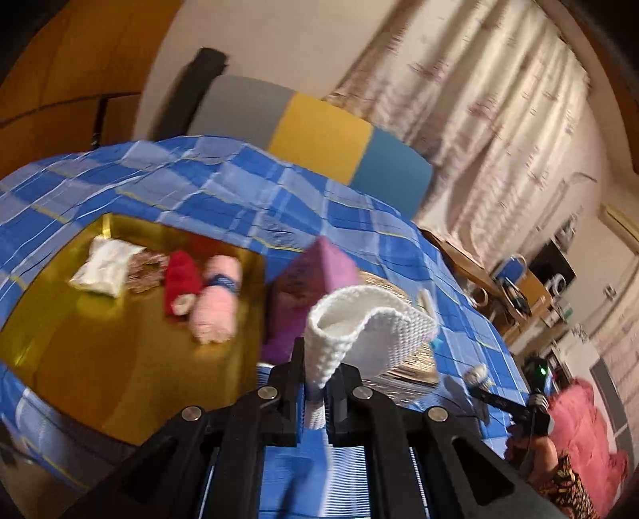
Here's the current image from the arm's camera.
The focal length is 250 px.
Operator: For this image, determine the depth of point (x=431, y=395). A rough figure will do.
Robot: 35 centimetres
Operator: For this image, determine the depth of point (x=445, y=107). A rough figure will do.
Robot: 89 centimetres
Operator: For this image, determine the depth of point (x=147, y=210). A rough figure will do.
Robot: 38 centimetres
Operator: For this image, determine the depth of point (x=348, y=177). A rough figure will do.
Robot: 100 centimetres
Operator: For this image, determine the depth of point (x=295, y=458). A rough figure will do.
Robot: 18 centimetres
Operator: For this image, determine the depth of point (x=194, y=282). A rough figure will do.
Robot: 27 centimetres
